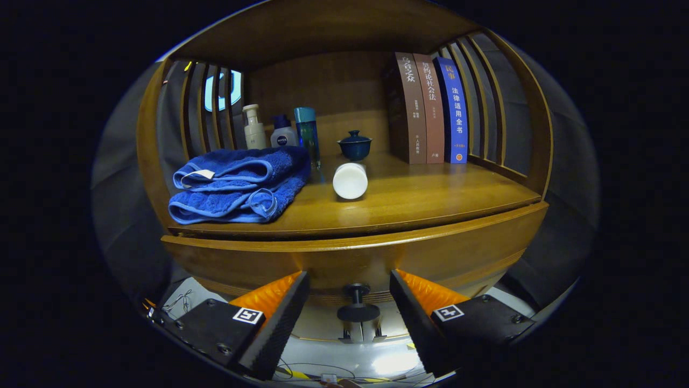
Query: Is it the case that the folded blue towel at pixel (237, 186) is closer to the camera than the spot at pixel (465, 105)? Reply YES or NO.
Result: YES.
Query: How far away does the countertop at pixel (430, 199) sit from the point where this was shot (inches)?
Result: 6.7 in.
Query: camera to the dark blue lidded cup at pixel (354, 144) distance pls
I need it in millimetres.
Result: 321 mm.
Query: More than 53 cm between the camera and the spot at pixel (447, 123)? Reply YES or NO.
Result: NO.
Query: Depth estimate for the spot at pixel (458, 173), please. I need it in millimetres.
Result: 241 mm.
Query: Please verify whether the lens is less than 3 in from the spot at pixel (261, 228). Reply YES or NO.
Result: NO.
